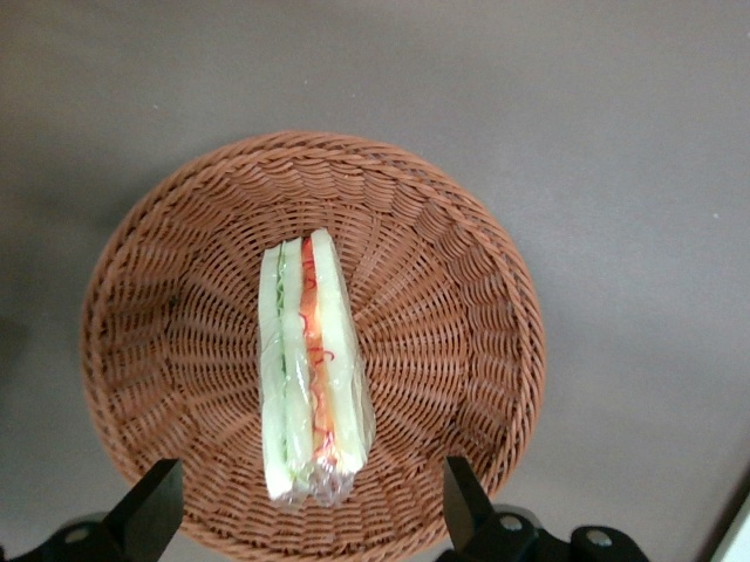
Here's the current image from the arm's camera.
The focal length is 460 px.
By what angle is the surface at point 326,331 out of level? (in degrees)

38

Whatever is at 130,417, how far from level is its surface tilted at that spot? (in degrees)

57

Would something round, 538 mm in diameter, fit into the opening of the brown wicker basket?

Nope

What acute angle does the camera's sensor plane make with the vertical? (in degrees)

80

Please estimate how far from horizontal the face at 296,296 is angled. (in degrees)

49

